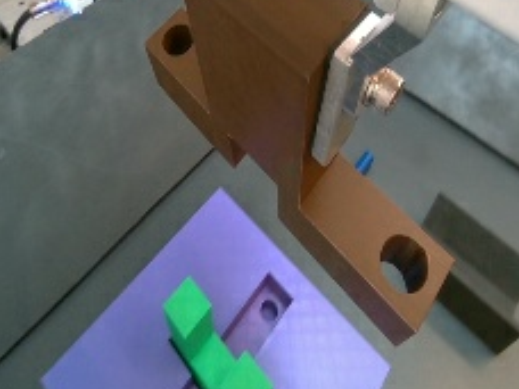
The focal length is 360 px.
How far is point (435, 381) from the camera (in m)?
0.377
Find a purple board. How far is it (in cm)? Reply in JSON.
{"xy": [124, 376], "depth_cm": 32.5}
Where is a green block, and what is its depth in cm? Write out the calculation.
Position in the image: (187, 312)
Edges: (169, 300), (208, 338)
Apparent size = √((208 - 169)² + (338 - 300)²) = 54 px
Physical size ≈ 4.8 cm
Depth = focal length × physical size / apparent size = 360 × 4.8 / 54 = 32.0 cm
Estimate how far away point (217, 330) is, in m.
0.348
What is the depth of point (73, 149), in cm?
42.2
